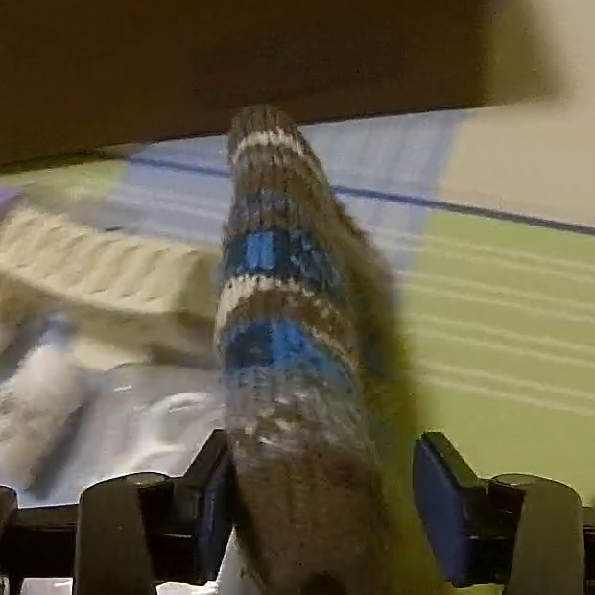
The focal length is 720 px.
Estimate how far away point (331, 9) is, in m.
0.27
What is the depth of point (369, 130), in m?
0.31
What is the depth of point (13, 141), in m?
0.32
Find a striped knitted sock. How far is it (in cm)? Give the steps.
Position in the image: (305, 307)
Endpoints: (224, 373), (366, 372)
Size in pixels = sqrt((366 - 224)^2 + (373 - 372)^2) = 142 px
True size ≈ 2.8 cm
Distance from the camera = focal length * true size / size in pixels = 720 * 2.8 / 142 = 14.2 cm
